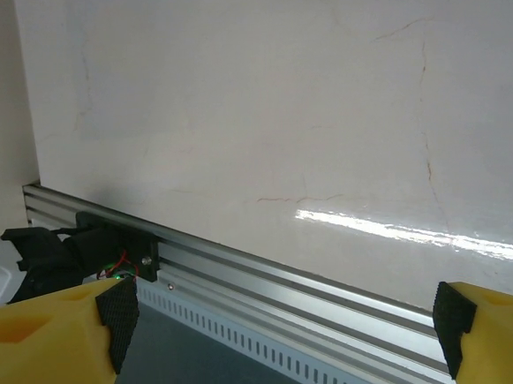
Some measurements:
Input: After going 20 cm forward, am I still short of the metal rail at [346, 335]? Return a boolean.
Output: False
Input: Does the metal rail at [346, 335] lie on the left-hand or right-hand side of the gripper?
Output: Right
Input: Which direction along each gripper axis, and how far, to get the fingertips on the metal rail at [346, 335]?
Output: Right: 6.1 cm / down: 22.1 cm / forward: 16.1 cm
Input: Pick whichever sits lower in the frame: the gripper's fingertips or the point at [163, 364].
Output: The point at [163, 364]
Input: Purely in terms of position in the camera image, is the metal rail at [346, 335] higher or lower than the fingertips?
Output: Lower
